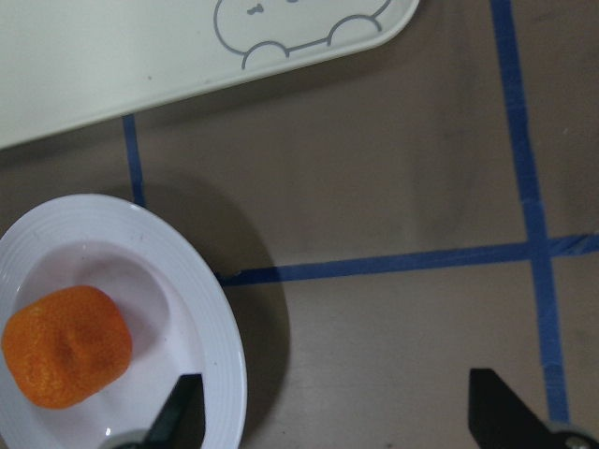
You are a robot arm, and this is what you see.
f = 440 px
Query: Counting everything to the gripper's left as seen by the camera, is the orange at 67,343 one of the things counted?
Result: Yes
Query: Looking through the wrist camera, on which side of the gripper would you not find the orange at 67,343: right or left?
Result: Right
